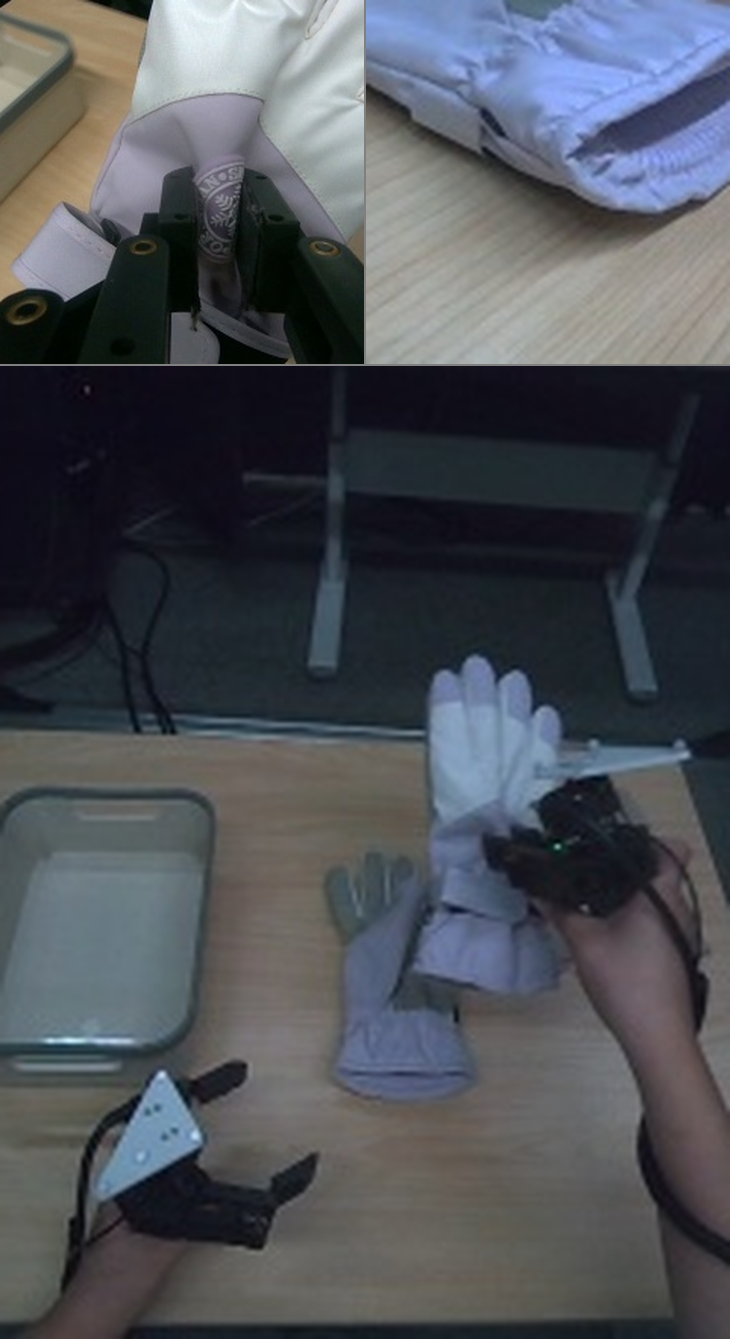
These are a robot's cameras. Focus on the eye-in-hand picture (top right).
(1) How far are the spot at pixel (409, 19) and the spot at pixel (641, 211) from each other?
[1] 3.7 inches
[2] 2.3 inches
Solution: [1]
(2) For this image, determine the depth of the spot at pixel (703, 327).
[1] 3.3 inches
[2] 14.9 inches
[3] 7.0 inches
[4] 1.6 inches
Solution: [3]
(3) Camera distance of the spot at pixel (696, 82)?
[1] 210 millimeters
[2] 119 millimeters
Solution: [1]
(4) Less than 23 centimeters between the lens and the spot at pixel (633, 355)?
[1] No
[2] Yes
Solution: [2]
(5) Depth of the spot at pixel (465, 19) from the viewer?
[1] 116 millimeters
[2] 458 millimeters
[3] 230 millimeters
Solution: [3]
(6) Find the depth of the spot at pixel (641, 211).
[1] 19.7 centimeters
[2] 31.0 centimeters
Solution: [1]
